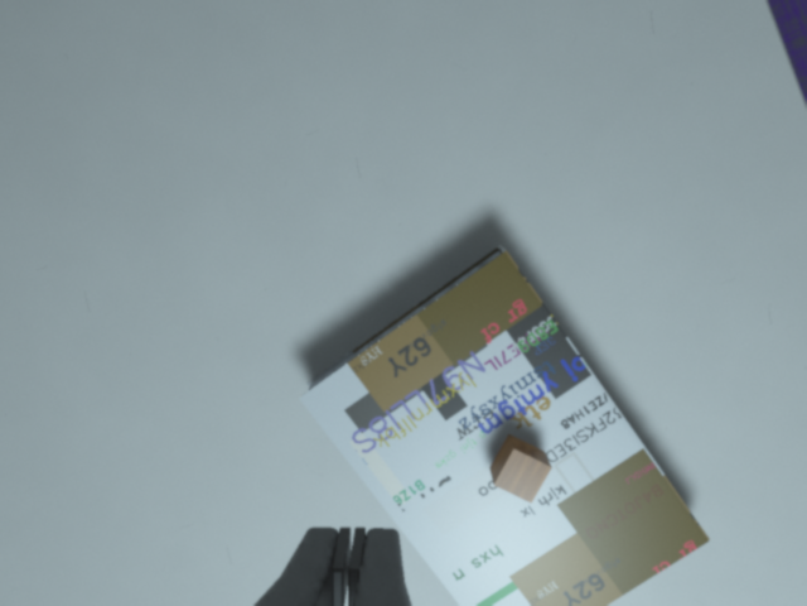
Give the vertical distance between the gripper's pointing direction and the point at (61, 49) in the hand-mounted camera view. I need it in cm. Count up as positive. 14.4
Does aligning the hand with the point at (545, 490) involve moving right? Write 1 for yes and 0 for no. 1
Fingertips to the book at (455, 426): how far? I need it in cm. 22.6
